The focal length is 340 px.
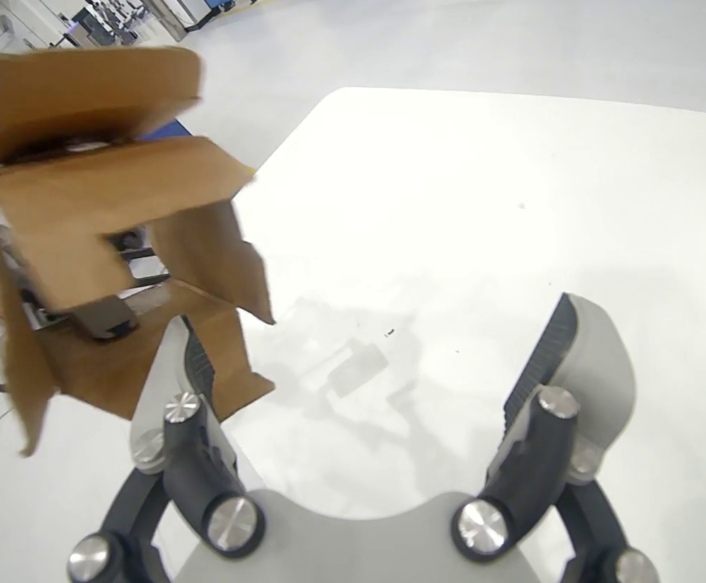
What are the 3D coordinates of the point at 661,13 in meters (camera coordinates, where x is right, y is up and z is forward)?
(1.313, 1.181, 1.326)

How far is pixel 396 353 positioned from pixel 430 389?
0.173 feet

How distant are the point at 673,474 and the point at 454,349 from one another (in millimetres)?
182

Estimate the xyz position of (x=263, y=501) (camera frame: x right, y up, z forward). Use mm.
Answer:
(-16, -39, 61)

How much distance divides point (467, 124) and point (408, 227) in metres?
0.191

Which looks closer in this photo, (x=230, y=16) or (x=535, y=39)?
(x=535, y=39)

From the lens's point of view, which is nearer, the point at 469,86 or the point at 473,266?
the point at 473,266

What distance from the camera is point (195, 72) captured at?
129mm

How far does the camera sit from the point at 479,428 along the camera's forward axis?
0.294 metres

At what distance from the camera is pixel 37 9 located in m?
4.250

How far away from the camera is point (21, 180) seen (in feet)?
0.315

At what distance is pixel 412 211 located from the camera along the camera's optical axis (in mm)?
457

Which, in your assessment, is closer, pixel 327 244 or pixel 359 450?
pixel 359 450

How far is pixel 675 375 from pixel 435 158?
0.370 metres

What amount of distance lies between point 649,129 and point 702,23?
162.6cm

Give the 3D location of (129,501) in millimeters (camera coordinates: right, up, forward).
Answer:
(-51, -48, 74)

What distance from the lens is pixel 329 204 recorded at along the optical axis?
54.0 cm

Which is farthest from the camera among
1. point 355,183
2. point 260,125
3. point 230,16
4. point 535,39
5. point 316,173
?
point 230,16

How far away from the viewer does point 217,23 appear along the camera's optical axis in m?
4.820

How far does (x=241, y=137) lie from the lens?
250.6 centimetres

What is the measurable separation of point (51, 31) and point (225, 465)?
718.9cm

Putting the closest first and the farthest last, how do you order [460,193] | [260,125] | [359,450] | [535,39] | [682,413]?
1. [682,413]
2. [359,450]
3. [460,193]
4. [535,39]
5. [260,125]

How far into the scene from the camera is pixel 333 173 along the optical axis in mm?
577
